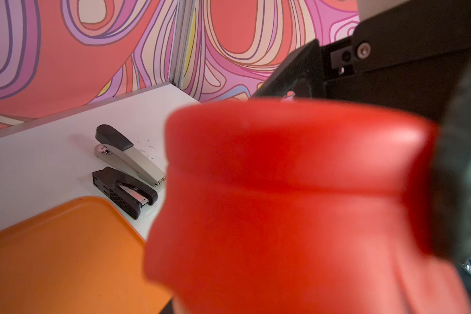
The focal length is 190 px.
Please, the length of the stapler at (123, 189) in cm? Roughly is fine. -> 10 centimeters
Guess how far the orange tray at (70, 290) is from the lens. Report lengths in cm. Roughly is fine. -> 25 centimeters
